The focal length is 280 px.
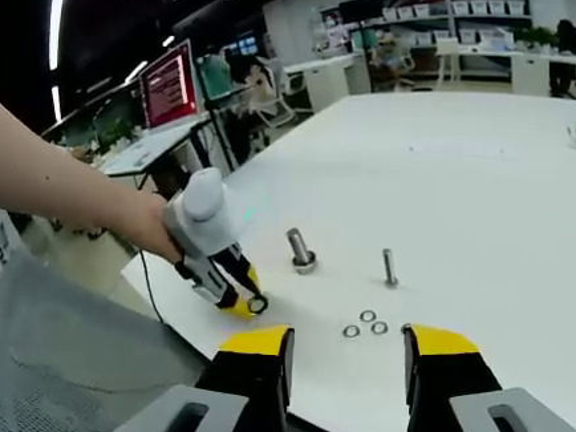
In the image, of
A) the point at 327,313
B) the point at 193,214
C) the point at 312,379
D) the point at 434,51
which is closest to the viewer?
the point at 193,214

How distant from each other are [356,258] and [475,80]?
5.11 metres

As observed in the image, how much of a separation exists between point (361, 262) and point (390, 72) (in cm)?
444.8

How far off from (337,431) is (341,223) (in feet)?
1.07

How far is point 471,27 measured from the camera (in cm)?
336.7

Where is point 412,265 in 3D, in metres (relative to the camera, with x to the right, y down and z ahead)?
(0.161, 0.066, 0.340)

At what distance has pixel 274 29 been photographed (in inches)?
226.58

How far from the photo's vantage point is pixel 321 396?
0.24m

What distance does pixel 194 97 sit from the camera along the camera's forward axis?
734mm

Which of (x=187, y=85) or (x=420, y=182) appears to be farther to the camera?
(x=187, y=85)

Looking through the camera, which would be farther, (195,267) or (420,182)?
(420,182)

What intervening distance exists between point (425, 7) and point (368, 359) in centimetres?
585.9

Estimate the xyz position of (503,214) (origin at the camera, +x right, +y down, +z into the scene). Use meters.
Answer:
(0.329, 0.001, 0.341)

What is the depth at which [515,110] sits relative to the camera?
63.5cm

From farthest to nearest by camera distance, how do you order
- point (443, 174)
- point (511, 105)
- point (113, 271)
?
point (113, 271), point (511, 105), point (443, 174)

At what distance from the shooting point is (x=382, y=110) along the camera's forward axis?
92.3 cm

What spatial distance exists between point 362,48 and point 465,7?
2.39m

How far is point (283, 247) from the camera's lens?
1.521ft

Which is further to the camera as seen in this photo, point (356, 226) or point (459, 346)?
point (356, 226)

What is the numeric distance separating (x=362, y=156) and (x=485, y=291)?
18.20 inches

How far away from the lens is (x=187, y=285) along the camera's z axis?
1.528 feet

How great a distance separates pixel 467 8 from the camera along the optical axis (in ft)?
10.50

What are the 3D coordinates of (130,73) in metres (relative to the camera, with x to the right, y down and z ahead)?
(-3.304, -2.729, 4.485)
